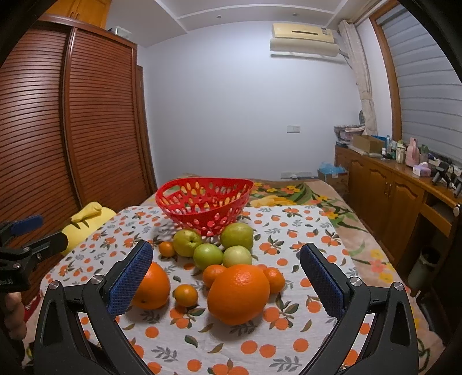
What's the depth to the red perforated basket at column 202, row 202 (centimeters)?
About 52.7 cm.
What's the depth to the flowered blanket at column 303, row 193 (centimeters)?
About 123.6 cm.
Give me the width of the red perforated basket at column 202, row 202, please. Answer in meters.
About 0.193 m.
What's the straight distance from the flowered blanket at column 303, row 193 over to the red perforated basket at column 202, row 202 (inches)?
About 37.7 in.
